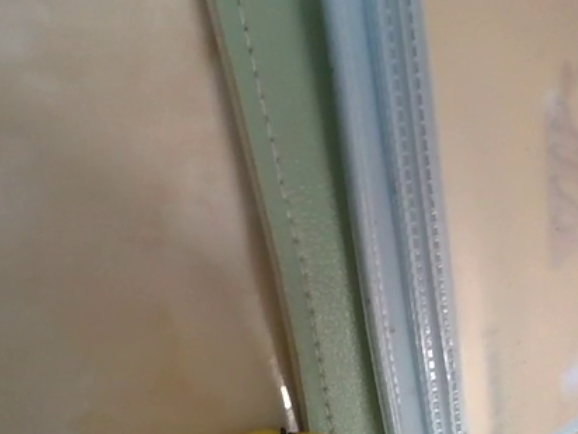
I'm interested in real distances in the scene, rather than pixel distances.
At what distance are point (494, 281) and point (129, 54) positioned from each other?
0.07 metres

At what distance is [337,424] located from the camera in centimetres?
8.9

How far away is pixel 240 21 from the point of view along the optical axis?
7.5 centimetres

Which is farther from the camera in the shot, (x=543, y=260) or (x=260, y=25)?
(x=543, y=260)

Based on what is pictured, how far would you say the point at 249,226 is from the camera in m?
0.08

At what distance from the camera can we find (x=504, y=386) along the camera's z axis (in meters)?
0.10

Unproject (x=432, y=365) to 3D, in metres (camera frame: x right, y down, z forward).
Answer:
(0.024, 0.025, 0.091)

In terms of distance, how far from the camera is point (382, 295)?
0.283ft

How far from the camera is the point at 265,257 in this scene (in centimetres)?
8.4

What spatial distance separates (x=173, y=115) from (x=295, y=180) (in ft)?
0.06

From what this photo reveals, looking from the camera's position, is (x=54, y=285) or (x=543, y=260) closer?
(x=54, y=285)

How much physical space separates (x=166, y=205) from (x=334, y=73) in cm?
2.9

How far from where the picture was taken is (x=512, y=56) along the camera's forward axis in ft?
0.28

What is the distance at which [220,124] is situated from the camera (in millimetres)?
78

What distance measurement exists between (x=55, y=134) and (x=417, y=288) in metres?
0.06

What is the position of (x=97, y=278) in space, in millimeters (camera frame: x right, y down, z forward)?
(-26, 8, 75)
